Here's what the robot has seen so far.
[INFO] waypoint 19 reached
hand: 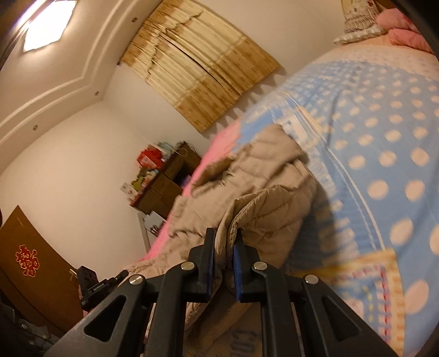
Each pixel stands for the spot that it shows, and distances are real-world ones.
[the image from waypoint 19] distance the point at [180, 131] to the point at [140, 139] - 0.7 m
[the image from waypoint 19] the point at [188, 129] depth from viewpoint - 2.3 m
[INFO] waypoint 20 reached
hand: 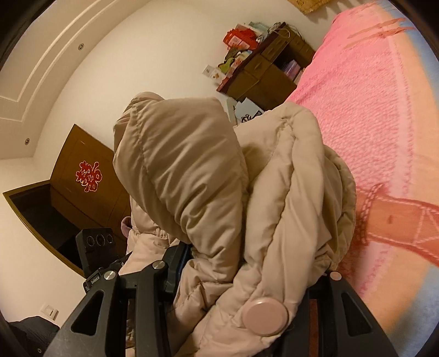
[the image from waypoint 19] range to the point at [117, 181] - 1.9 m
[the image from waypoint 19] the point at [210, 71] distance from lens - 1.7 m
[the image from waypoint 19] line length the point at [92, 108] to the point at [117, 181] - 1.5 m
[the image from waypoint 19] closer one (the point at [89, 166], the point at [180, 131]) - the point at [89, 166]
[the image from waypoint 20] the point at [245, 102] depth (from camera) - 1.5 m
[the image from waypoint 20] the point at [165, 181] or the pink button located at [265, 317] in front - the pink button located at [265, 317]
